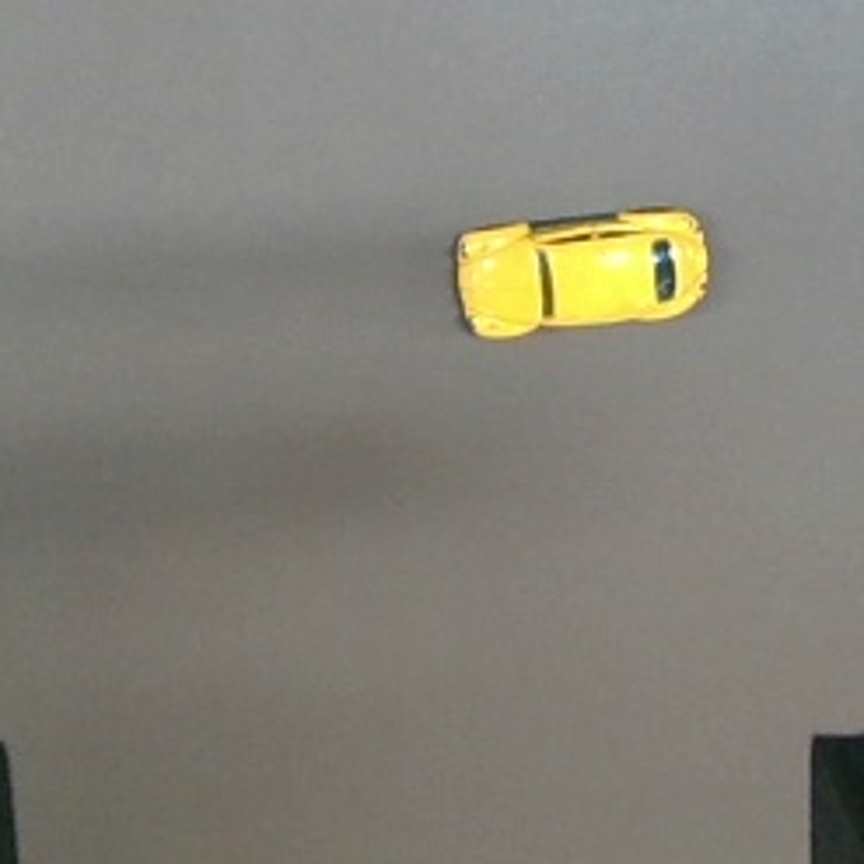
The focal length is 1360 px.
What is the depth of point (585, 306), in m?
0.574
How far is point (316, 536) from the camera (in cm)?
62.4
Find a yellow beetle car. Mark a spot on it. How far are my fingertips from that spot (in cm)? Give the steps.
Where the fingertips would meet: at (419, 757), depth ≈ 16.4 cm
Yellow beetle car: at (613, 267), depth ≈ 57.0 cm
Ahead = object depth − fingertip depth = 57.0 − 16.4 = 40.6 cm
Right of the fingertips ≈ 5.5 cm
Down from the fingertips ≈ -5.8 cm
Straight-line distance = √(ahead² + right² + down²) = √(40.6² + 5.5² + (-5.8)²) = 41.4 cm
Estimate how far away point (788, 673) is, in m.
0.628
